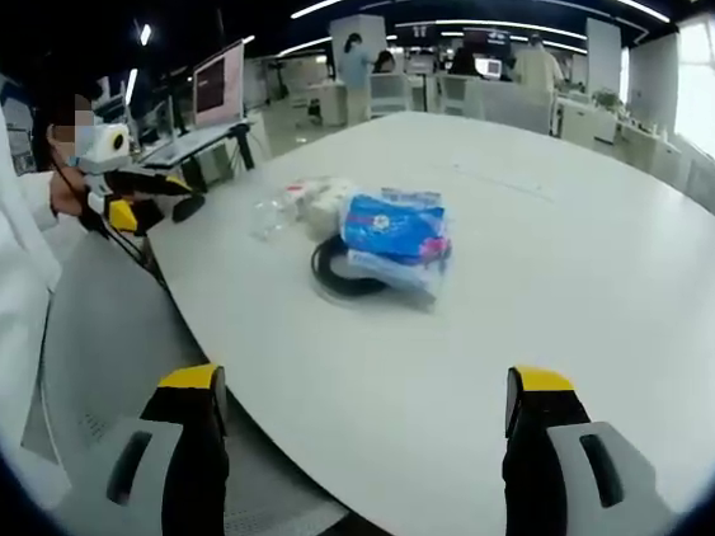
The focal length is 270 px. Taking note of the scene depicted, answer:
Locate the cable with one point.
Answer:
(343, 273)

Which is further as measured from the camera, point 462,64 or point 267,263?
point 462,64

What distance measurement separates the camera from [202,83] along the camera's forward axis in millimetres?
624

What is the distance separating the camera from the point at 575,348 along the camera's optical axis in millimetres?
208

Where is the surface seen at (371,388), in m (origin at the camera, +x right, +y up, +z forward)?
(0.012, -0.110, 0.228)

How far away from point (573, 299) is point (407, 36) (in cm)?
385.5

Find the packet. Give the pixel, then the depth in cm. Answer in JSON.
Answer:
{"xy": [396, 234], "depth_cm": 32.7}

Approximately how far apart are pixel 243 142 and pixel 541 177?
89.8 centimetres

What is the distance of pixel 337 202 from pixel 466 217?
0.209 metres

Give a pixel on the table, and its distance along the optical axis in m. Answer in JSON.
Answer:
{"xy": [549, 245], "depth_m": 0.330}

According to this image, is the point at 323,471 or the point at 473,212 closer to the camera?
the point at 323,471

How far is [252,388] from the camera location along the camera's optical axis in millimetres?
235

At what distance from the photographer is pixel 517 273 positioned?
0.302 meters

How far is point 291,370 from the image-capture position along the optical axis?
0.817 ft

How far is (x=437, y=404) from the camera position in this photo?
206 mm

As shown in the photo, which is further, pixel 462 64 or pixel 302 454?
pixel 462 64

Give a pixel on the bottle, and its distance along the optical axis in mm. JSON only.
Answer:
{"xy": [273, 217], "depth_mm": 467}

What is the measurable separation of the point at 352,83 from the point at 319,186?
11.158 ft

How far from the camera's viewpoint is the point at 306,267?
0.361 m

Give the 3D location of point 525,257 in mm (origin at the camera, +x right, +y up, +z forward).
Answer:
(233, 11, 322)

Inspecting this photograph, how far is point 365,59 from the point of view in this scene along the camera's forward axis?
269.0cm
